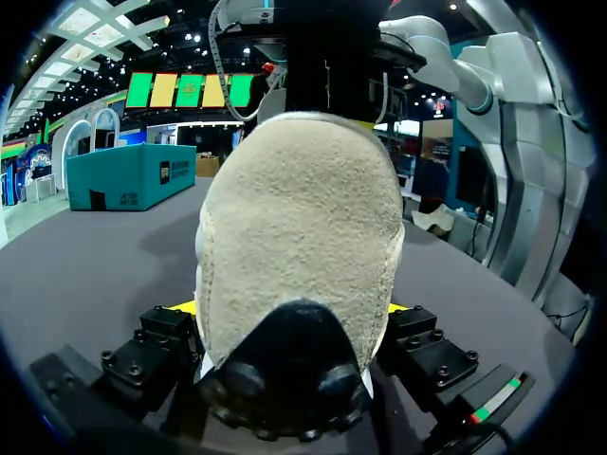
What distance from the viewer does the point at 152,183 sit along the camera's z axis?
345 millimetres

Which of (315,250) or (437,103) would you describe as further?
(437,103)

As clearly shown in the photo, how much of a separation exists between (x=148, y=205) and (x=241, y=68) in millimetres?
5185

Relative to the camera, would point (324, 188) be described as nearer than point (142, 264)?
Yes

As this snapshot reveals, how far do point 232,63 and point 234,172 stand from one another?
5.62 meters

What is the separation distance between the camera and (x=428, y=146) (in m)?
3.09

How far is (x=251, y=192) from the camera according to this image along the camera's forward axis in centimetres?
5.6

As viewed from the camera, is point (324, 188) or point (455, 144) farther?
point (455, 144)

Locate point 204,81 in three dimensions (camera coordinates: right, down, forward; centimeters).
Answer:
(-232.8, -366.0, 364.0)

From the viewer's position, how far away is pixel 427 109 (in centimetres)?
297.5

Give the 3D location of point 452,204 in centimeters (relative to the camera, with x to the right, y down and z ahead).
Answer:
(173.5, -25.4, 173.7)

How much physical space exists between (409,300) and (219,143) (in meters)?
4.84

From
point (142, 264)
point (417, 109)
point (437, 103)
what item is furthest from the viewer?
point (417, 109)

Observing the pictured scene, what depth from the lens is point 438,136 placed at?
111.04 inches

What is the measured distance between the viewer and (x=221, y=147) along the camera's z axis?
163.74 inches

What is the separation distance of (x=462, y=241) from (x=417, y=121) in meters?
3.77

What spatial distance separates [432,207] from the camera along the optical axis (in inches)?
108.99

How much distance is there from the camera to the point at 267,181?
5.6cm

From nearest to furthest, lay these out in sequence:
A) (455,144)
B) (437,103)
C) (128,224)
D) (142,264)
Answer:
(142,264), (128,224), (455,144), (437,103)

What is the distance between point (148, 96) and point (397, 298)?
250.04 inches

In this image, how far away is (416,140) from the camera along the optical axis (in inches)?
132.01

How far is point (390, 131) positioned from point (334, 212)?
2982 millimetres

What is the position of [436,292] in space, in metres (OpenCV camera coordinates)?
(0.152, 0.071, 0.171)
